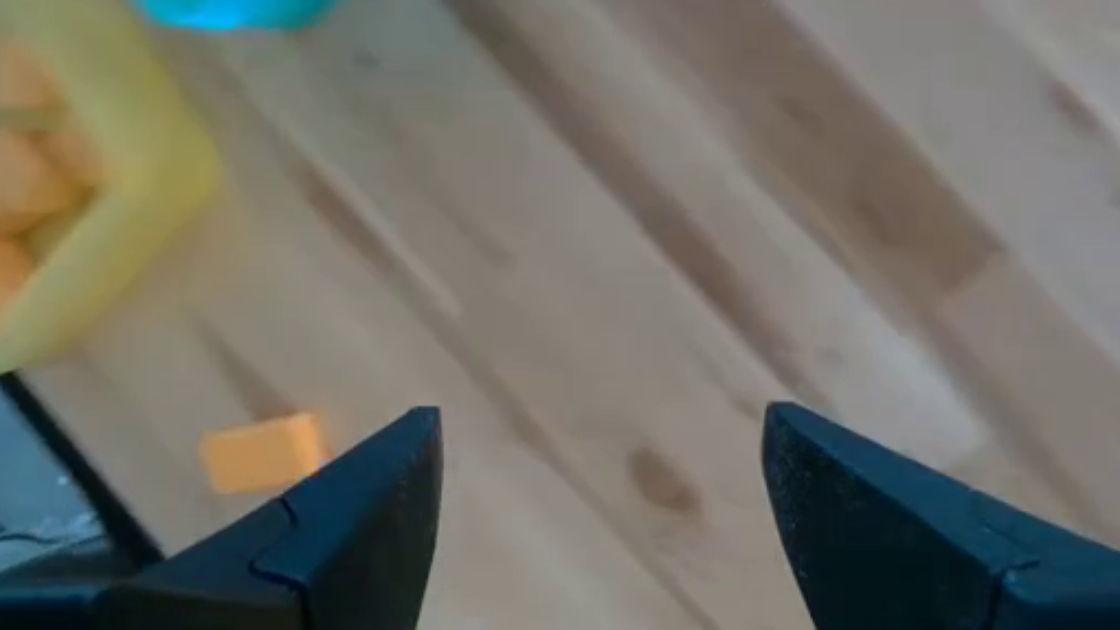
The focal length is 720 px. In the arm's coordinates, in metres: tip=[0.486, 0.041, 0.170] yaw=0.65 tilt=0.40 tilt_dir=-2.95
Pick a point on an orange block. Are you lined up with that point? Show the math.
Orange block: pixel (262, 455)
Going straight down, the gripper lands at: (735, 279)
Gap right in the picture ≈ -0.212 m
Gap up in the picture ≈ -0.092 m
Picture right, in the arm's axes = (cos(yaw), sin(yaw)) = (cos(0.65), sin(0.65)) = (0.796, 0.605)
Picture up, in the arm's axes = (-sin(yaw), cos(yaw)) = (-0.605, 0.796)
Move = gap right × picture right + gap up × picture up = -0.212 × (0.796, 0.605) + (-0.092) × (-0.605, 0.796) = (-0.113, -0.201) m
New position = tip + move = (0.486, 0.041) + (-0.113, -0.201) = (0.373, -0.160) m
Length of the move = √((-0.113)² + (-0.201)²) = 0.231 m
Lined up (within 0.02 m)? 0.231 ≥ 0.02, so no
